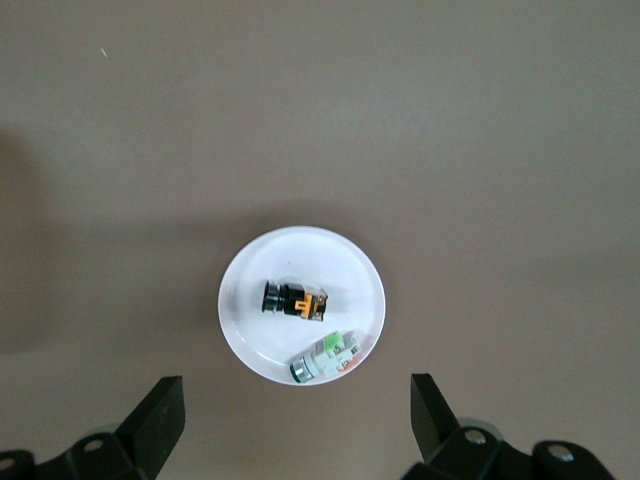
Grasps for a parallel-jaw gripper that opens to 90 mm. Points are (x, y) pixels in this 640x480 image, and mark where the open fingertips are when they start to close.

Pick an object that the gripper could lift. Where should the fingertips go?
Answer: [[258, 304], [334, 286]]

